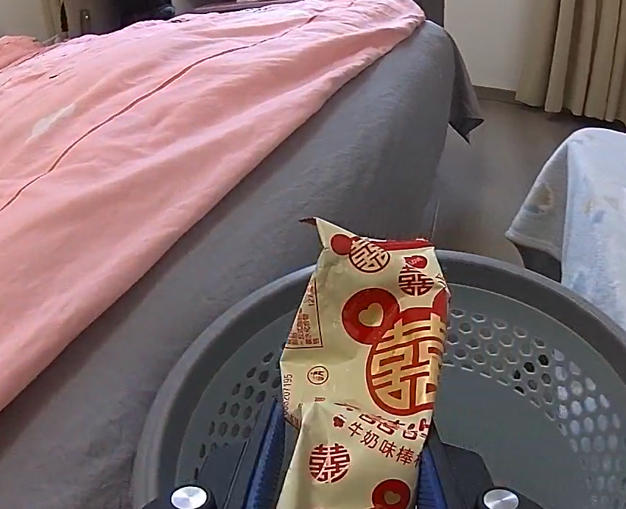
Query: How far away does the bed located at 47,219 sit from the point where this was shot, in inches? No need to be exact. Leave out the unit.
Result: 10
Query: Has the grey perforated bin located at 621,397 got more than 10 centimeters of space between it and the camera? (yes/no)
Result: Yes.
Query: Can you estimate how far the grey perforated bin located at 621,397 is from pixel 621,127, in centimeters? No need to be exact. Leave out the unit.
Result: 196
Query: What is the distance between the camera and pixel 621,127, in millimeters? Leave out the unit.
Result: 1610
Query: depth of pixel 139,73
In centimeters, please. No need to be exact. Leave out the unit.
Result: 42
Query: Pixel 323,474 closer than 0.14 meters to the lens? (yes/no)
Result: Yes.
